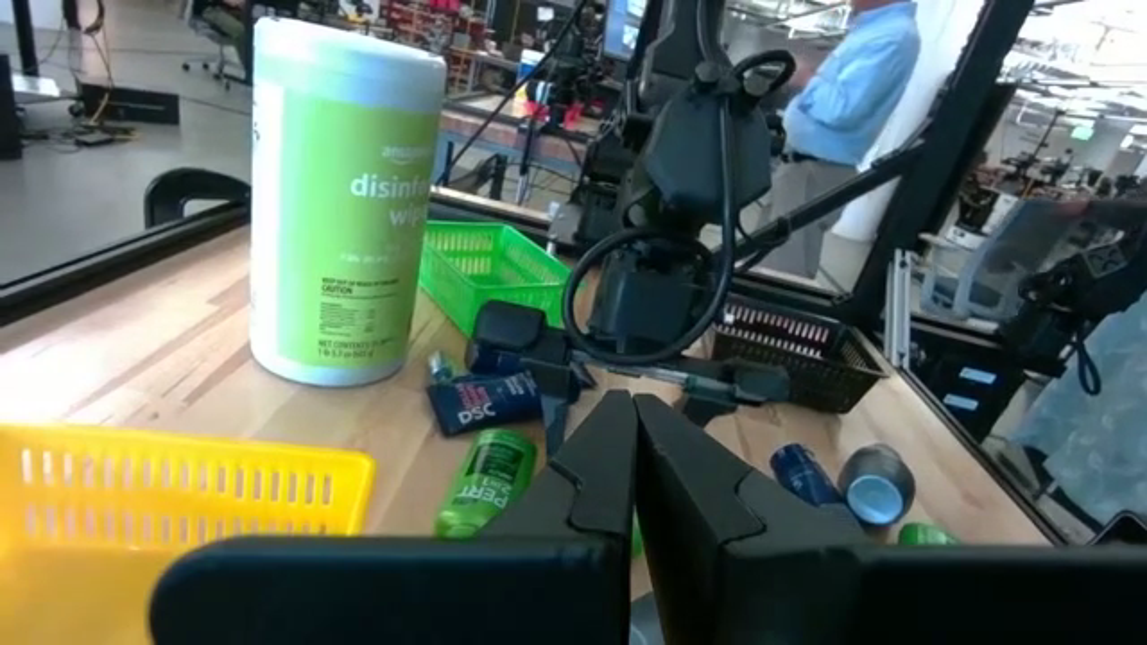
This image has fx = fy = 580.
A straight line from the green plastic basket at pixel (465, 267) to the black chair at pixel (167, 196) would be 30.4cm long.
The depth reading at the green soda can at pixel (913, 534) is 35.7cm.
